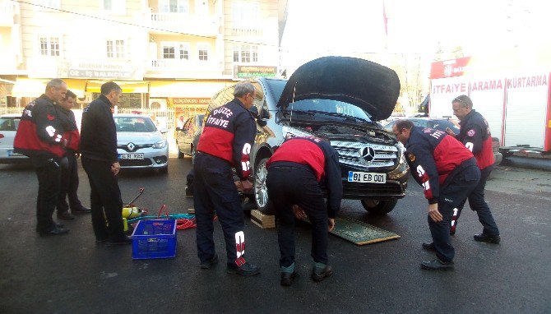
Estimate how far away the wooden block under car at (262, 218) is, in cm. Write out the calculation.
Edge pixels: (250, 215), (275, 224)
Actual size: about 35.2 cm
Apparent size = sqrt((275 - 250)^2 + (224 - 215)^2) = 27 px
Focal length: about 400 px
Distance = focal length * actual size / apparent size = 400 * 35.2 / 27 = 521.5 cm
